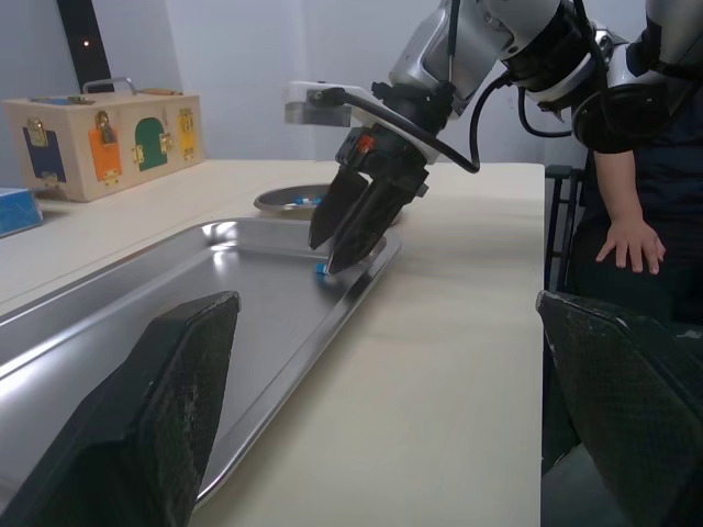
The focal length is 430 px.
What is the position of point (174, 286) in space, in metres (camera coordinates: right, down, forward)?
(-0.146, 0.018, 0.352)

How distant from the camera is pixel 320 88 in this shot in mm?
257

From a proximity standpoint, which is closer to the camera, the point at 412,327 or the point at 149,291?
the point at 412,327

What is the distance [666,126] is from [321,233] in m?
0.27

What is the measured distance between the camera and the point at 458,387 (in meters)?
0.22

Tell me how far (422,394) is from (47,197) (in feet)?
2.19

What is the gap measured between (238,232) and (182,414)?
35.7cm

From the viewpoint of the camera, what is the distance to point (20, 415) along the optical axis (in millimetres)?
216

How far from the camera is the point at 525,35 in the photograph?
11.79 inches

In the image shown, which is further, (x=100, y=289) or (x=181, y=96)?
(x=181, y=96)

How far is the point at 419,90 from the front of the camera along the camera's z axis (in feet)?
0.96

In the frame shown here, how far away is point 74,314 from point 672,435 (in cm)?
33.6

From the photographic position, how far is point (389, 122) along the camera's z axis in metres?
0.27

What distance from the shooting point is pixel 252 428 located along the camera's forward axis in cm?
17.7

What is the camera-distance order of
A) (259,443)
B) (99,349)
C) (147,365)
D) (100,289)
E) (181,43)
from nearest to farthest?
(147,365)
(259,443)
(99,349)
(100,289)
(181,43)

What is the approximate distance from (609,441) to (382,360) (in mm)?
170

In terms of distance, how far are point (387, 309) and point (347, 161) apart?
0.11 m

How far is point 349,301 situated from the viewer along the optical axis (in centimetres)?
27.5

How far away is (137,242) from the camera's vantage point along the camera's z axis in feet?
1.48

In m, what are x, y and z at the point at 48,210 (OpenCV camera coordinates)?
(-0.418, -0.074, 0.589)

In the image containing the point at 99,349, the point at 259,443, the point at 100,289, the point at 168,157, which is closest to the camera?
the point at 259,443

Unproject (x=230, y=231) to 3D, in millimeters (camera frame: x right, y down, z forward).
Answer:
(-118, -32, 414)

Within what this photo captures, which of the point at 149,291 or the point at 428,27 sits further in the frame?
the point at 149,291
